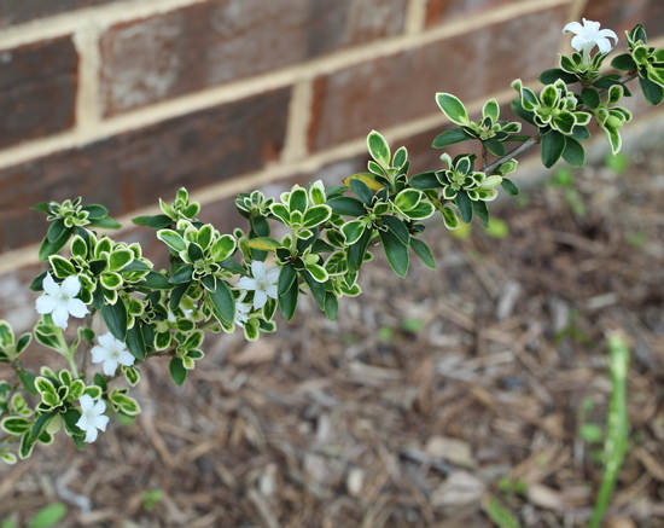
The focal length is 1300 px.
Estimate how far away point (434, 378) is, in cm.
86.3
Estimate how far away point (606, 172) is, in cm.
108.2
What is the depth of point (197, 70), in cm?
75.7
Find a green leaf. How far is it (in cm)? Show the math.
Position in the image: (287, 295)
Edge pixels: (287, 265), (289, 320)
Span in the image = √((289 − 287)² + (320 − 265)²) = 55 px
Real span ≈ 1.9 cm
Depth = focal length × real span ÷ span in the image = 1300 × 1.9 ÷ 55 = 44.9 cm
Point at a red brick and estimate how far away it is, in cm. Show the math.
Position in the image: (430, 76)
Edge pixels: (312, 120), (560, 30)
Span in the image = √((560 − 312)² + (120 − 30)²) = 264 px
Real span ≈ 17.8 cm
Depth = focal length × real span ÷ span in the image = 1300 × 17.8 ÷ 264 = 87.7 cm
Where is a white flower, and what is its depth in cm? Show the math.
Position in the image: (590, 36)
Edge pixels: (563, 29), (617, 42)
Span in the image = √((617 − 563)² + (42 − 29)²) = 56 px
Real span ≈ 1.9 cm
Depth = focal length × real span ÷ span in the image = 1300 × 1.9 ÷ 56 = 44.1 cm
